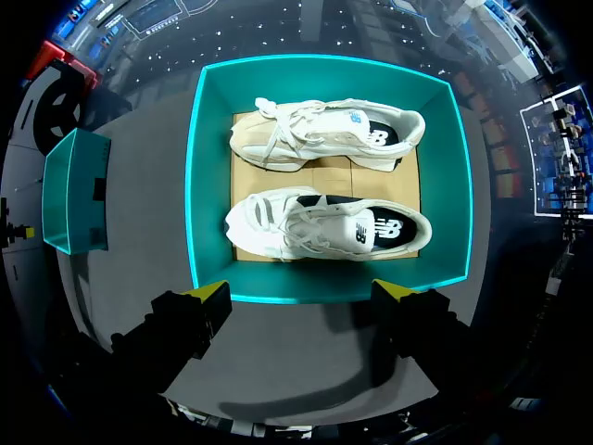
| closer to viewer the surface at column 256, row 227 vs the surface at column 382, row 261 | surface at column 256, row 227 |
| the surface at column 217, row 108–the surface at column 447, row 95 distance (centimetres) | 35.9 |
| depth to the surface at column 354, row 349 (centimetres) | 34.3 |
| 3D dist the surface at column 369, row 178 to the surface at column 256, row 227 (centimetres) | 20.9 |
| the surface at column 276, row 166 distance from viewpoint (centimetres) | 30.1 |
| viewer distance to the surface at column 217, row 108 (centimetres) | 24.6 |
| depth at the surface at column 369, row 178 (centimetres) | 33.0 |
